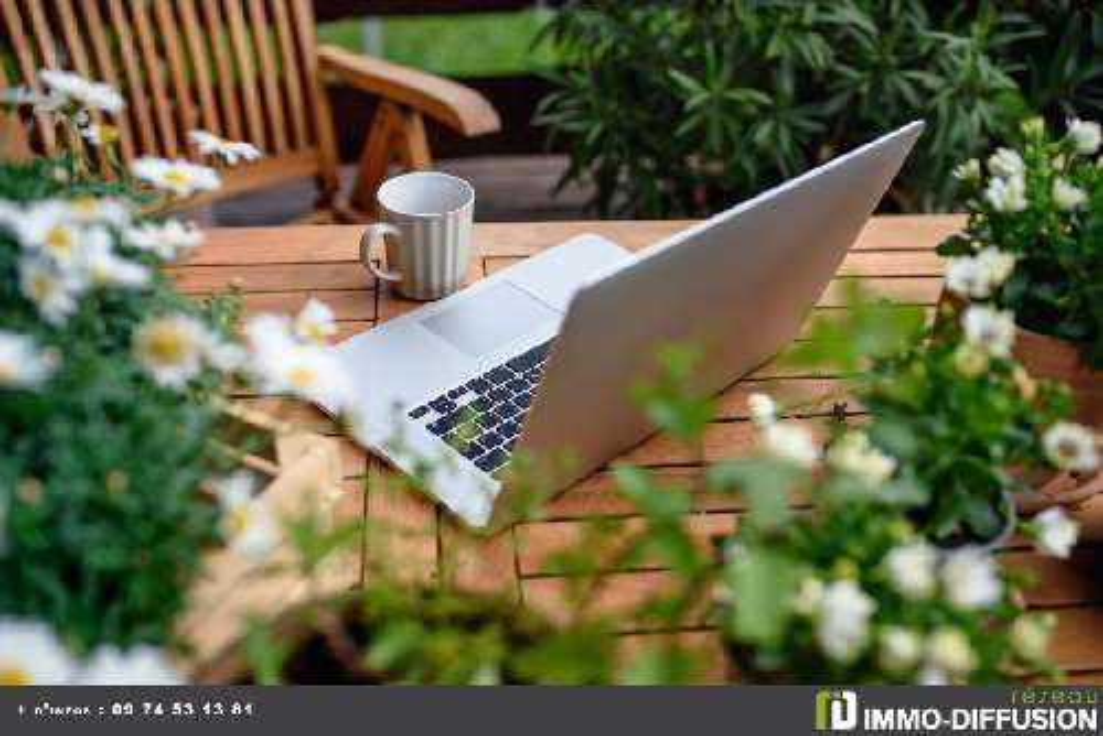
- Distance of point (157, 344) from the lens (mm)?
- Depth: 1052 mm.
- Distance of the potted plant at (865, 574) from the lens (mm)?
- Depth: 1064 mm.
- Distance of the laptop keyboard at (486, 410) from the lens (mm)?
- Depth: 1335 mm.
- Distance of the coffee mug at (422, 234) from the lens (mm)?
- Depth: 1428 mm.
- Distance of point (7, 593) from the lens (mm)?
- Depth: 987 mm.
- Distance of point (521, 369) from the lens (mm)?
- Depth: 1386 mm.
